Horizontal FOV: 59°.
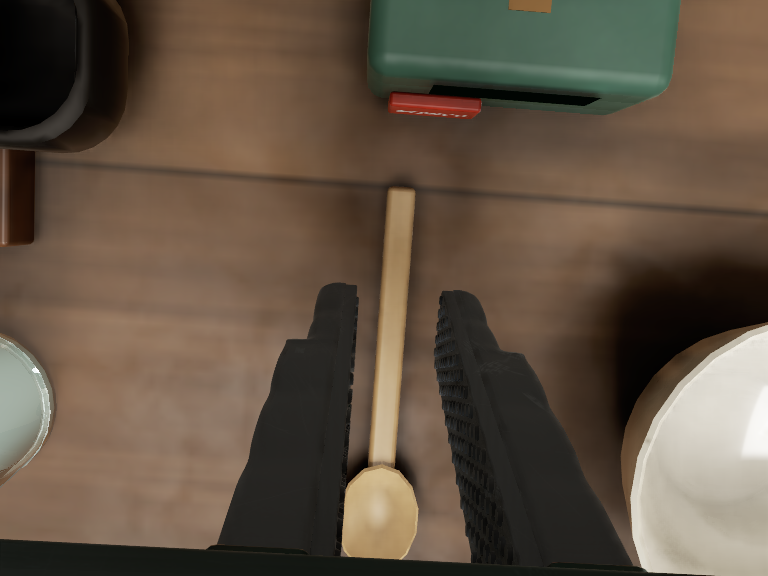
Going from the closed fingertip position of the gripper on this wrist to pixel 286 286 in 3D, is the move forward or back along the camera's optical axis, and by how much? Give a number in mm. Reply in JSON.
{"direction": "forward", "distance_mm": 42}

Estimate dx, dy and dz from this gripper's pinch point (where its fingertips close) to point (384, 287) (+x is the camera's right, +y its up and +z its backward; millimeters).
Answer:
(-4, 11, -36)

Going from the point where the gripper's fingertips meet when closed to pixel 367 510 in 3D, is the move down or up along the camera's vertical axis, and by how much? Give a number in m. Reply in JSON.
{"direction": "down", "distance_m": 0.074}

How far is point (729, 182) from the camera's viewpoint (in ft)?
0.820

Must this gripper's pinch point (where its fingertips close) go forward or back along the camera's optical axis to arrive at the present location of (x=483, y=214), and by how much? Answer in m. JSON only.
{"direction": "forward", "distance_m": 0.041}

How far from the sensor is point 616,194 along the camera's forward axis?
249mm

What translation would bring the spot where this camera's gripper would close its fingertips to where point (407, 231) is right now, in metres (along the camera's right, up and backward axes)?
(0.004, 0.031, -0.034)

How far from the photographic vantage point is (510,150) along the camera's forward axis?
0.808 feet

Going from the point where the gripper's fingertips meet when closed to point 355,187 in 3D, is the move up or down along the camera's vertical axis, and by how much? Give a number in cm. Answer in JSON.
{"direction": "up", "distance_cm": 4.7}

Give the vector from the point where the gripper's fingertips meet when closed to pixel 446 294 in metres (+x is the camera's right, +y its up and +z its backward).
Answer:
(0.015, 0.009, 0.008)

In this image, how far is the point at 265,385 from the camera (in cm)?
25.4

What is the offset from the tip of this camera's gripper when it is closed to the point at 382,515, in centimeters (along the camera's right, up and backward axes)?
(-0.4, -7.6, -5.1)

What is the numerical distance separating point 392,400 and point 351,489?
3.6 centimetres

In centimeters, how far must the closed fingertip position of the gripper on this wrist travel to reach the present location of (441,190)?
6.3

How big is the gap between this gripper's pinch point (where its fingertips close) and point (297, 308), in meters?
0.056

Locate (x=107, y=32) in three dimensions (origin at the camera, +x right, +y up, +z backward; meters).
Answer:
(-0.080, 0.074, -0.196)

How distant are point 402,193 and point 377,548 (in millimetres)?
133

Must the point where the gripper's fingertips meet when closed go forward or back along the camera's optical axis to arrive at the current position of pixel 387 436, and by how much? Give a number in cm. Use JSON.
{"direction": "forward", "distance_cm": 4.2}

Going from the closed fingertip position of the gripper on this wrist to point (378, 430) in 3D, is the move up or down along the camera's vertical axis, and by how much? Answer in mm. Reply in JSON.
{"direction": "down", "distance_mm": 41}
